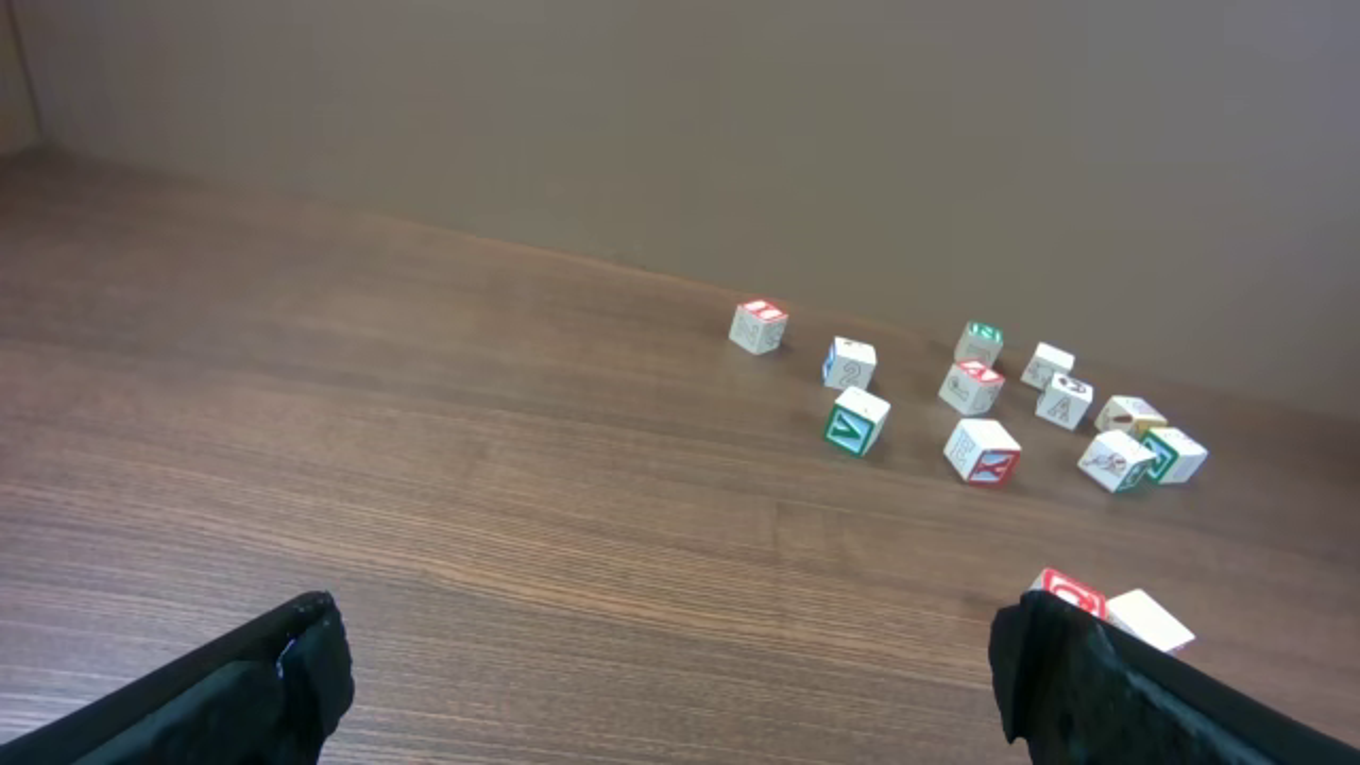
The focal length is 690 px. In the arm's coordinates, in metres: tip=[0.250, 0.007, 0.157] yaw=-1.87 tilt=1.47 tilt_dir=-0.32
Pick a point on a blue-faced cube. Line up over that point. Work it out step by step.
Blue-faced cube: at (853, 360)
Spot straight below the gripper: below the picture
Gap right in the picture ≈ 0.153 m
Gap up in the picture ≈ 0.368 m
Picture right, in the arm's axes = (cos(yaw), sin(yaw)) = (cos(-1.87), sin(-1.87)) = (-0.295, -0.956)
Picture up, in the arm's axes = (-sin(yaw), cos(yaw)) = (0.956, -0.295)
Move = gap right × picture right + gap up × picture up = 0.153 × (-0.295, -0.956) + 0.368 × (0.956, -0.295) = (0.307, -0.255) m
Goal = tip + move = (0.250, 0.007) + (0.307, -0.255) = (0.557, -0.248) m
Distance to move = √(0.307² + (-0.255)²) = 0.399 m
Lined up to begin with (within 0.02 m)? 0.399 ≥ 0.02, so no
